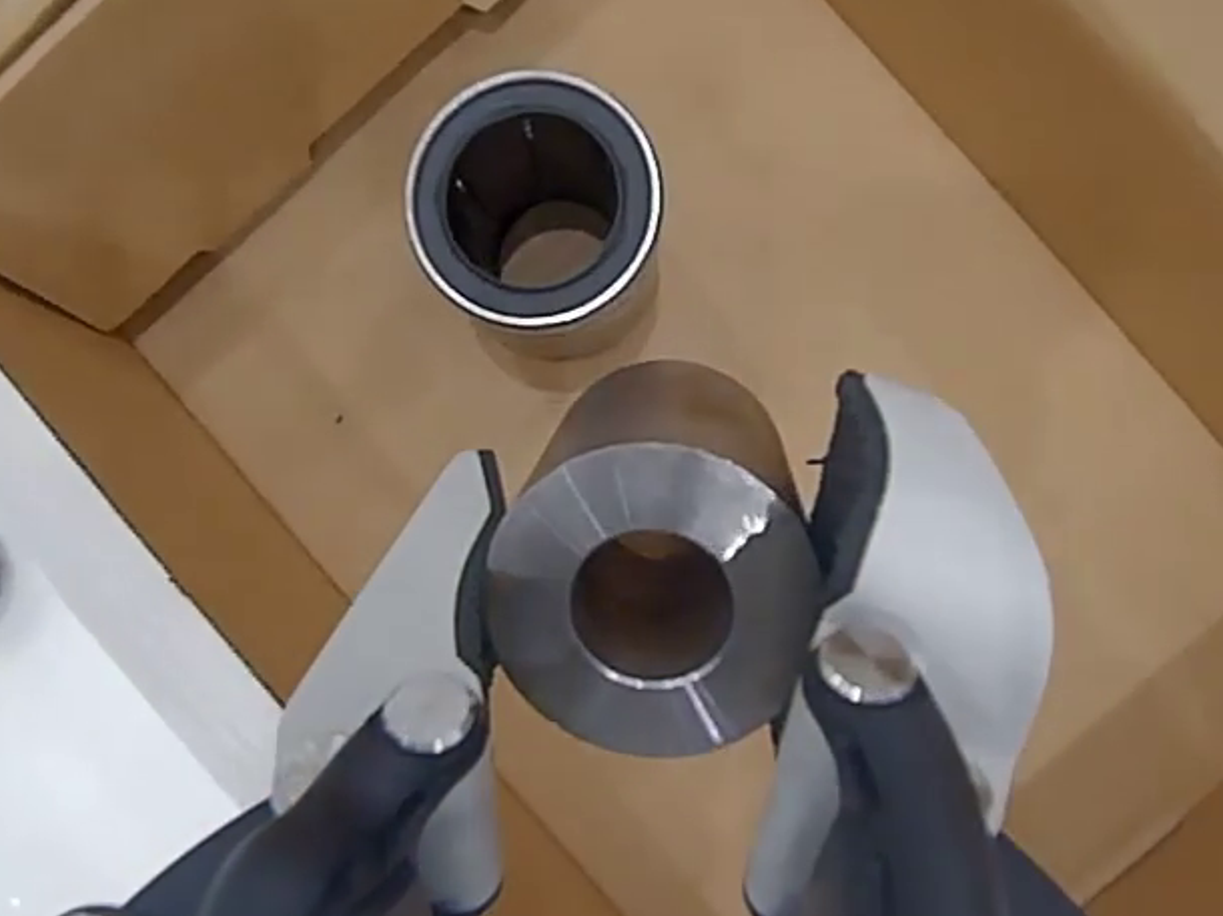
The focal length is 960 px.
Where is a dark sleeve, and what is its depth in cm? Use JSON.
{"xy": [536, 201], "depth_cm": 22.8}
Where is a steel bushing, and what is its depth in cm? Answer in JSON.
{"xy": [646, 592], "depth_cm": 11.4}
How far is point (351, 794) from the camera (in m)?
0.080
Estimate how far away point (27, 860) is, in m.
0.269
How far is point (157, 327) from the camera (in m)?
0.261
